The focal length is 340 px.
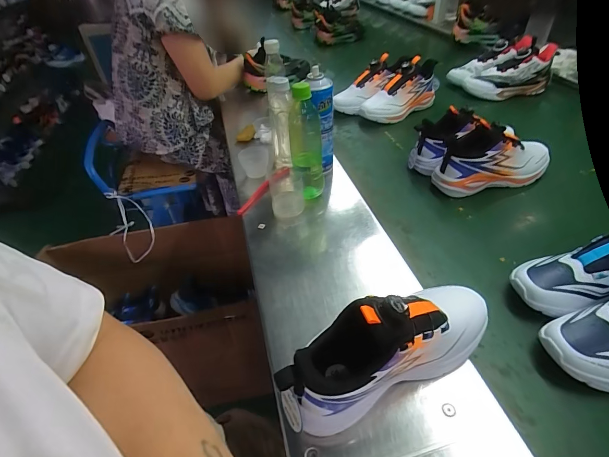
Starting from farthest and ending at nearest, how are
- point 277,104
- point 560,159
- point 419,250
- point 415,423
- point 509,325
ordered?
point 560,159 > point 277,104 > point 419,250 > point 509,325 > point 415,423

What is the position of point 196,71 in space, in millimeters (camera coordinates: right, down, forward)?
(-335, -488, 1054)

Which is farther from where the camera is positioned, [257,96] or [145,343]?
[257,96]

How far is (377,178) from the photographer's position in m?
0.734

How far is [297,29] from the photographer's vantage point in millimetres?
1749

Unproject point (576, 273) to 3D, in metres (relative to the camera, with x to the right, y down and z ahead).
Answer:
(0.362, 0.060, 0.450)

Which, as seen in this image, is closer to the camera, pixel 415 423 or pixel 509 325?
pixel 415 423

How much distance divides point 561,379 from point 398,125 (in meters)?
0.710

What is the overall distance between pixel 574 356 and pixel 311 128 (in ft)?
1.556

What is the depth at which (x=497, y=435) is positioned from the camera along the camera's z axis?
0.351 metres

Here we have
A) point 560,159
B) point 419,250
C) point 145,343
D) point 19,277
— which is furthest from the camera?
point 560,159

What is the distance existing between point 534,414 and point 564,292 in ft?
0.540

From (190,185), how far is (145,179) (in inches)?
5.77

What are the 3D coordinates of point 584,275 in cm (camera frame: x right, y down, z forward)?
(36.8, 6.2, 44.5)

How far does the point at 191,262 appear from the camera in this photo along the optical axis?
1136 millimetres

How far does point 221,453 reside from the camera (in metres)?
0.264

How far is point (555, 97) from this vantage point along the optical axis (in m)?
1.074

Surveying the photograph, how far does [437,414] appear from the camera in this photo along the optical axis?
1.209 feet

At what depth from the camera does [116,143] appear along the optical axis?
1.510 metres

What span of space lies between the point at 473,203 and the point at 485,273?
18.0cm

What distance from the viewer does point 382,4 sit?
76.14 inches

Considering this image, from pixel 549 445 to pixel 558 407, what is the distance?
48 mm

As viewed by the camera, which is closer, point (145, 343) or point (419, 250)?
point (145, 343)
